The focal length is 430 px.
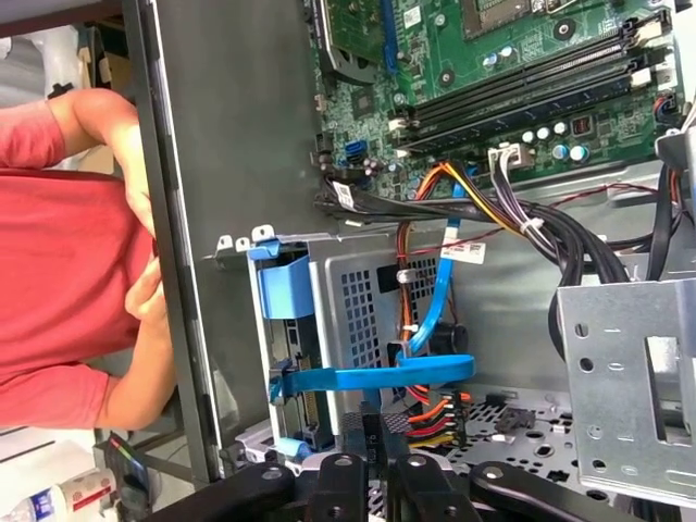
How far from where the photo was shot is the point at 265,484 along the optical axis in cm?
10.4

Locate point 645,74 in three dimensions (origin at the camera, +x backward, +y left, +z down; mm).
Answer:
(-207, -146, -93)

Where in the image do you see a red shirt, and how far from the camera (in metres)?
(54,273), 0.684 metres

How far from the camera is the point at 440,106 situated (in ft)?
0.962

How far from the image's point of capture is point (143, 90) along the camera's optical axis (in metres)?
0.250

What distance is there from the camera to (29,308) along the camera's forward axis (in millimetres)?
662

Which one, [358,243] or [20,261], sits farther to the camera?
[20,261]

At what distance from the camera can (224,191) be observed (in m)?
0.281

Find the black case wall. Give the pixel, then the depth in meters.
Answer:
(234, 143), 0.295 meters

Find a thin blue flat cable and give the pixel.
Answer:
(370, 378)

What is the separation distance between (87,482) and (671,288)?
1240 mm

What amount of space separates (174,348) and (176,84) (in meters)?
0.157

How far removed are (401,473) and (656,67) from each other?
0.238 m

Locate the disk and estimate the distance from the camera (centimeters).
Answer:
[288, 291], 21.1 centimeters

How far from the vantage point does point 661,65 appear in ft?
0.713

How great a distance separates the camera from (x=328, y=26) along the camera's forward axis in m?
0.269

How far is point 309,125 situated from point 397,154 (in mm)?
101

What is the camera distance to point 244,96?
307 millimetres

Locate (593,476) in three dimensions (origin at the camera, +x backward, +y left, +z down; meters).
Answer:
(-0.126, -0.073, 0.063)

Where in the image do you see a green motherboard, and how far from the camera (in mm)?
(479, 56), 278 mm

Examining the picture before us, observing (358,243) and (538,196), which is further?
(538,196)
